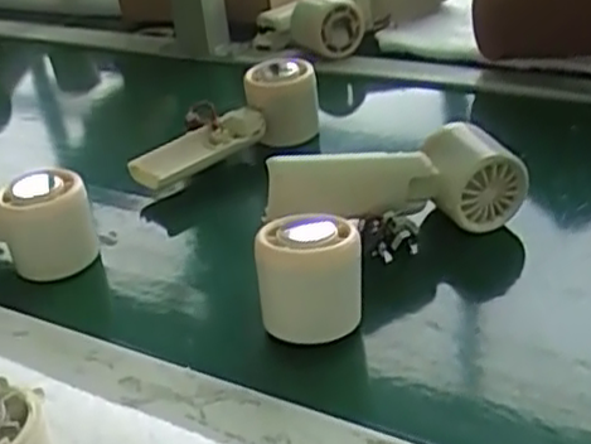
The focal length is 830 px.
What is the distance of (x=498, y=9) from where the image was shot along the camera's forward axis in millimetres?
740

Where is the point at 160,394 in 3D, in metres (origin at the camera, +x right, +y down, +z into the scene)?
(-0.068, 0.087, 0.420)

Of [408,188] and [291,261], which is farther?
[408,188]

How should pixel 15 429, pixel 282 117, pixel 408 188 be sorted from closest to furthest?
pixel 15 429
pixel 408 188
pixel 282 117

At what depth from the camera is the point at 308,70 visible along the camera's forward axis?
63.9 cm

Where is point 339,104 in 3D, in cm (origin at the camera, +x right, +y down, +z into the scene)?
(4.6, -12.2, 86.0)

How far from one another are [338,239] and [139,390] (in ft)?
0.419

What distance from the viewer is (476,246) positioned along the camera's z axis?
547 millimetres

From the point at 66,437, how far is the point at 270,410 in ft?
0.321

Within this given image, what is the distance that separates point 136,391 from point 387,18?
0.524 m

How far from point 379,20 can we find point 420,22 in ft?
0.160

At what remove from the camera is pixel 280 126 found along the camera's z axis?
641 mm

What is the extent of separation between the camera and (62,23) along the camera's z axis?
0.968 m

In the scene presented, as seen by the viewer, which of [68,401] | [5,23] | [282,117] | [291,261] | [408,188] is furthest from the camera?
[5,23]

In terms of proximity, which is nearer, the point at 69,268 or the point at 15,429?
the point at 15,429

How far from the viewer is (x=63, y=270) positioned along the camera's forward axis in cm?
55.6

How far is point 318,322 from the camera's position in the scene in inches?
17.22

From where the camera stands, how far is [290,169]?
480 millimetres

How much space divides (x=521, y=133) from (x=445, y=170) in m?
0.171

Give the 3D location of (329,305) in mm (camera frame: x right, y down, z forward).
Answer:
(18, 44, 435)

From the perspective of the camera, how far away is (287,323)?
44.0 cm

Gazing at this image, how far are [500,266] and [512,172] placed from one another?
0.071 metres
